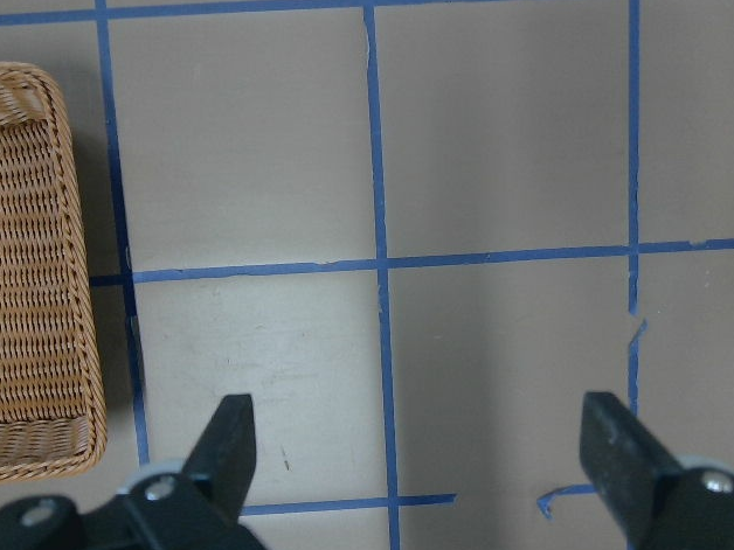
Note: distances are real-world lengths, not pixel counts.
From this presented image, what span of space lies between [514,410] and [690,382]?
0.575 feet

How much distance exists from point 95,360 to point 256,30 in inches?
12.59

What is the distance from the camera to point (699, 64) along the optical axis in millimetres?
496

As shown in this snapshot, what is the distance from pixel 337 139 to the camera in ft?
1.646

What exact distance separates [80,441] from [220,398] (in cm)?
12.4

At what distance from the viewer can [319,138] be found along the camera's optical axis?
1.645 feet

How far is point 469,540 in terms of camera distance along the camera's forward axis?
0.548m

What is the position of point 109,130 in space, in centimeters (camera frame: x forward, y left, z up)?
(50.0, 23.4, 13.2)

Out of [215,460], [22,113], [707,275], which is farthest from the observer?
[707,275]

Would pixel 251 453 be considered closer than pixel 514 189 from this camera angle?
Yes

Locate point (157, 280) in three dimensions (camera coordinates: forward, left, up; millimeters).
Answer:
(516, 196, -5)

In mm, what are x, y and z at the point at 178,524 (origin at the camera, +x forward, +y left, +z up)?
(89, 30, -40)

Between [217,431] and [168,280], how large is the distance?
42.3 centimetres

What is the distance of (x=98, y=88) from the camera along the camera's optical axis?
0.495 meters

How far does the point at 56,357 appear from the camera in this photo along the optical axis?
20.26 inches

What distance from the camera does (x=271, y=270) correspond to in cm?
51.5

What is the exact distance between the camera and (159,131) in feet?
1.641

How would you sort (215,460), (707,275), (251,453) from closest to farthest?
1. (215,460)
2. (251,453)
3. (707,275)

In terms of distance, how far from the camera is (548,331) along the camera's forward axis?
52.4 cm

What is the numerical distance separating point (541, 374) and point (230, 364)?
0.300 m

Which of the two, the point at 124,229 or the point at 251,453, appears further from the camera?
the point at 124,229

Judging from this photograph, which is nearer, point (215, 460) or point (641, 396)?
point (215, 460)
